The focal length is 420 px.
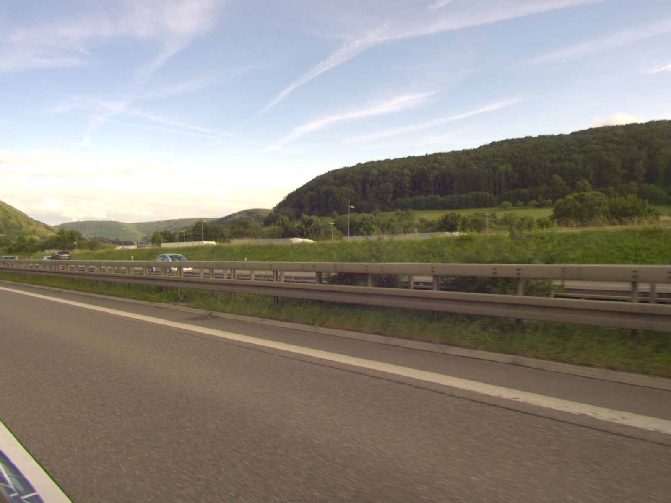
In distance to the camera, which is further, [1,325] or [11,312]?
[11,312]

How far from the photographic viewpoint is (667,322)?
4.74m

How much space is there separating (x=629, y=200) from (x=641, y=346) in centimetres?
7050

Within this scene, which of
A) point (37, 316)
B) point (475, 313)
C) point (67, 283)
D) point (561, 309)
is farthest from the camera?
point (67, 283)

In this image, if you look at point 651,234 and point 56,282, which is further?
point 651,234

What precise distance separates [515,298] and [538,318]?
1.22 feet

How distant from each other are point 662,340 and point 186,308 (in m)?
9.68

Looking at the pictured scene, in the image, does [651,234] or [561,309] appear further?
[651,234]

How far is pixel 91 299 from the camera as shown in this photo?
14346 millimetres

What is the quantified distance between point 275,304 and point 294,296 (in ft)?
5.01

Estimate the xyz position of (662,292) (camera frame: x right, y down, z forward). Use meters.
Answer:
(4.96, 0.60, 6.45)

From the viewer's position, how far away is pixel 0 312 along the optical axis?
11093mm

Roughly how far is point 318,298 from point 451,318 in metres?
2.47

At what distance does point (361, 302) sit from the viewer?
7.43 meters

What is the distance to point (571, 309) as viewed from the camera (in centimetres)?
535

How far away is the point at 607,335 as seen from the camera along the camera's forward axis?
546 centimetres

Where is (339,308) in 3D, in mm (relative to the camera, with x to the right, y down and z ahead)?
(87, 1177, 8889)

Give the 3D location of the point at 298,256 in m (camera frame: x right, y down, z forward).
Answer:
(-3.45, 0.44, 38.95)

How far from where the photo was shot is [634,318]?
4929mm

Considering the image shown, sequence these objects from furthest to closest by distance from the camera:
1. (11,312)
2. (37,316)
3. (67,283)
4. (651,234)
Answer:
(651,234), (67,283), (11,312), (37,316)

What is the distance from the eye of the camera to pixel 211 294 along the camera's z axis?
12.1 metres

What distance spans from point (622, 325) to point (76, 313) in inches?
463

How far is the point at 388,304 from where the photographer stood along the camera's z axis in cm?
704
